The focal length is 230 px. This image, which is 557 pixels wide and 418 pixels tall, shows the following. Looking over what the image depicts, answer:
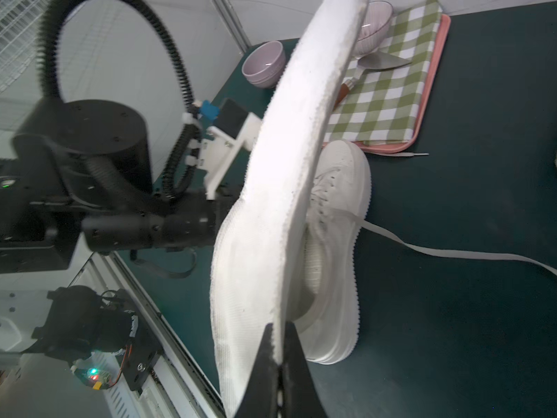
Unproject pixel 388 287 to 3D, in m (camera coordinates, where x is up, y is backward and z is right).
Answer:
(-0.090, -0.297, 0.137)

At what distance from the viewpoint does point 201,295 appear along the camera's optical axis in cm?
41.2

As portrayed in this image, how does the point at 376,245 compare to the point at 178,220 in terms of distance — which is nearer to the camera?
the point at 178,220

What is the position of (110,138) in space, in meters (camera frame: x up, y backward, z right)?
(0.044, -0.154, -0.113)

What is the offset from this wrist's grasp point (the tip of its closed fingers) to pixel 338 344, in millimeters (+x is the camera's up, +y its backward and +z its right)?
(-79, -147, 64)

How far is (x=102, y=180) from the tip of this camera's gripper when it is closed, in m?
0.146

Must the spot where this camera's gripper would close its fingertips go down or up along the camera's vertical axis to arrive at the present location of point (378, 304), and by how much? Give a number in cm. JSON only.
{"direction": "down", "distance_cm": 6.0}

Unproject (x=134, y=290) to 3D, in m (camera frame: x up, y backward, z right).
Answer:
(-0.159, -0.483, -0.301)

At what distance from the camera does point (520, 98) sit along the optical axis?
0.336m

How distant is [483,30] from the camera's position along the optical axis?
1.364 ft

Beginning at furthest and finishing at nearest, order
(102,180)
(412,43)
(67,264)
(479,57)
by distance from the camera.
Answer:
(412,43)
(479,57)
(67,264)
(102,180)

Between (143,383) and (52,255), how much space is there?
11.82 inches

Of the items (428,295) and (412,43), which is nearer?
(428,295)

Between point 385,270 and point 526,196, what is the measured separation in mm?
177

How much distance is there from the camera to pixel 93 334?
35.7 cm

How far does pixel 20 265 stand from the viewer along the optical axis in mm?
182

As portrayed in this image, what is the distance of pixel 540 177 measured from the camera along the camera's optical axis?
28.4 centimetres

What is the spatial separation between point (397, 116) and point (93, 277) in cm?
74.2

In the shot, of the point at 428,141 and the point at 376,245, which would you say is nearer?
the point at 376,245

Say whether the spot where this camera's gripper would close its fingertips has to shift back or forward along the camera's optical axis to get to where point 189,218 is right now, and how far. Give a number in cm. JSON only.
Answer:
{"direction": "forward", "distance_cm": 12.2}

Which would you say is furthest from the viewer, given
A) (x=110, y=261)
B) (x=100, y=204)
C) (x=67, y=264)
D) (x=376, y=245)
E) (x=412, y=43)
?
(x=110, y=261)

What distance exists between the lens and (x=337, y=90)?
3.79 inches

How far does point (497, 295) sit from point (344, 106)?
0.352 metres

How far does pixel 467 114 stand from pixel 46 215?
1.692 feet

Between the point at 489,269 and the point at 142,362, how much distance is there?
0.505 metres

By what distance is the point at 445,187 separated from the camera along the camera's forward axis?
1.059 ft

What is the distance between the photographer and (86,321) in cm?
34.4
